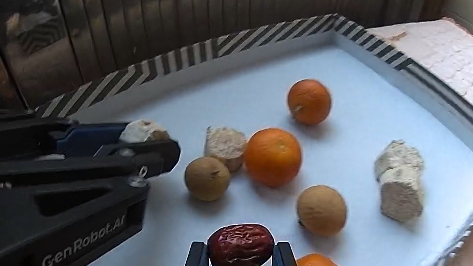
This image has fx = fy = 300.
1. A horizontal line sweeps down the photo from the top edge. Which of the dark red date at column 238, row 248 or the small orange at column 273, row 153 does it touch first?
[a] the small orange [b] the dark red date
[a]
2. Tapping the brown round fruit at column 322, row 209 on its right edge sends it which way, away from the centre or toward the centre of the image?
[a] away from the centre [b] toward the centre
[b]
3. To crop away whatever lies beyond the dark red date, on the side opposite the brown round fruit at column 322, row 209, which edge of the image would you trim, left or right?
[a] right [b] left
[b]
